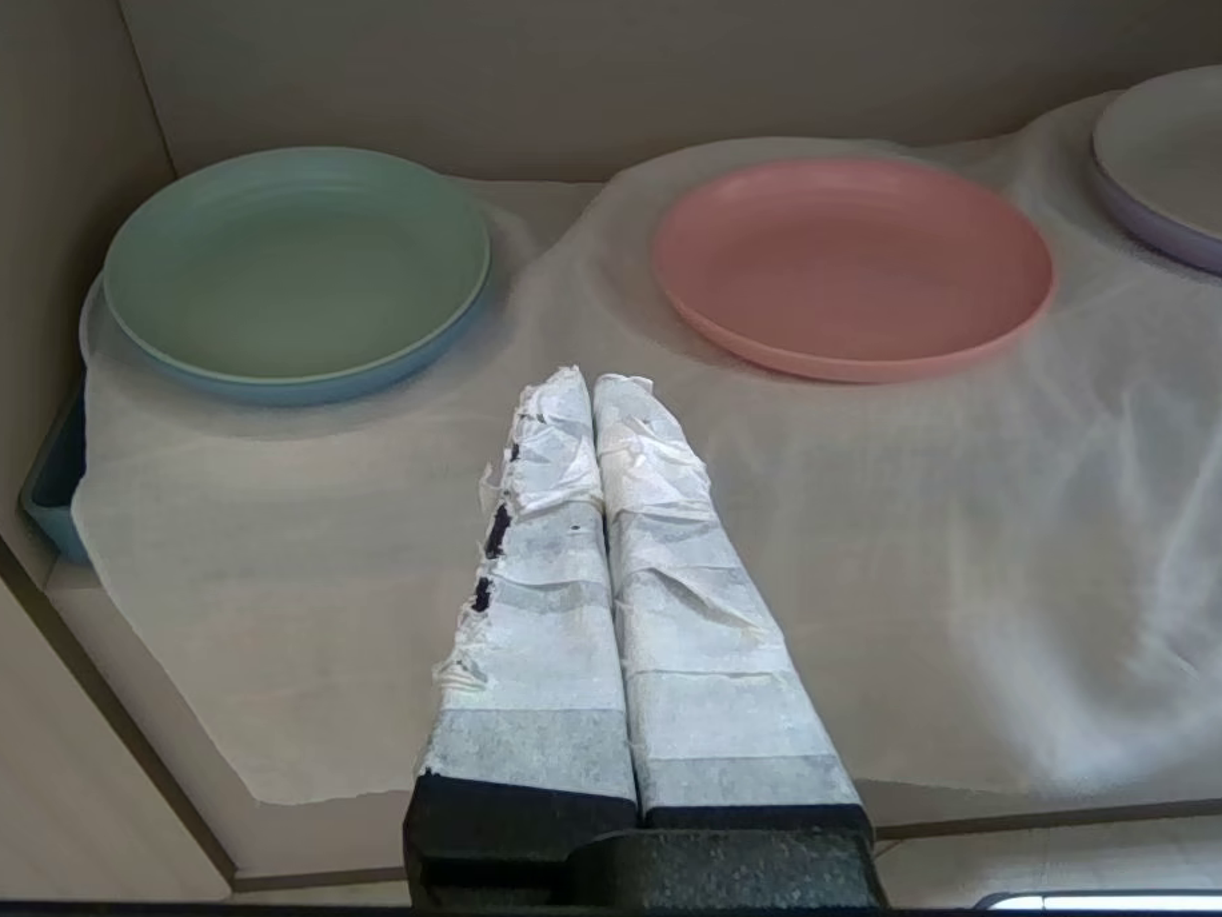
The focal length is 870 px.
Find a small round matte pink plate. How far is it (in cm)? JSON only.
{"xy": [851, 267], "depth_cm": 46.8}
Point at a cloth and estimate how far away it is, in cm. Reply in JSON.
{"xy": [1053, 541], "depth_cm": 42.2}
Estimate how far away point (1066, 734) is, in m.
0.496
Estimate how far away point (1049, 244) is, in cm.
44.4
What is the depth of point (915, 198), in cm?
49.5
